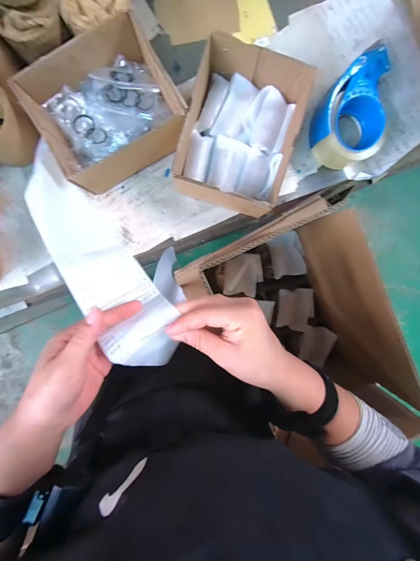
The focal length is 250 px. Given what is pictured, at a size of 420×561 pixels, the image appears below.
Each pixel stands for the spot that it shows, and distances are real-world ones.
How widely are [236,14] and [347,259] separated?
0.441 meters

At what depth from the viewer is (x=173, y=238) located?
1.407ft

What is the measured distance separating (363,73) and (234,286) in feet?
1.343

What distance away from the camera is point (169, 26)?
0.409 m

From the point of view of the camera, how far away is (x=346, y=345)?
52.7 centimetres

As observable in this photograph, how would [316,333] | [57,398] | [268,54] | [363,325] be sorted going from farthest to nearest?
[316,333] → [363,325] → [268,54] → [57,398]

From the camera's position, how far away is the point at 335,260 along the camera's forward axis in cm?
41.5

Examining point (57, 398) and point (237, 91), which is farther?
point (237, 91)

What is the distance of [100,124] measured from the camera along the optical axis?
0.360 m

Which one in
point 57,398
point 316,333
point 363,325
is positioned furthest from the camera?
point 316,333

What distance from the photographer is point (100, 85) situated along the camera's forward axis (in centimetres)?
36.4

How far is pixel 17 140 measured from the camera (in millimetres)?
361

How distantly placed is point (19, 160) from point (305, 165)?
1.523 feet

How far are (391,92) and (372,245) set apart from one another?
1143 mm

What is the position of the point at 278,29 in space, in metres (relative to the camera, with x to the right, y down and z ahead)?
(0.113, -0.414, 0.410)

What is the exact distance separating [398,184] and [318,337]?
1082mm

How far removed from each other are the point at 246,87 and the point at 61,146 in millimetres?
285

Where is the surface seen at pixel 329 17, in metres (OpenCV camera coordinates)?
(0.201, -0.440, 0.417)

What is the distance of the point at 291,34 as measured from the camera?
1.350 ft

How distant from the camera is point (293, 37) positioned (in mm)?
412

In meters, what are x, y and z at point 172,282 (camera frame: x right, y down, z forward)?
(-0.109, 0.004, 0.716)

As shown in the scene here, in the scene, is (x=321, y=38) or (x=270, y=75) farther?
(x=321, y=38)

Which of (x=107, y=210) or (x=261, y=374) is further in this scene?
(x=107, y=210)
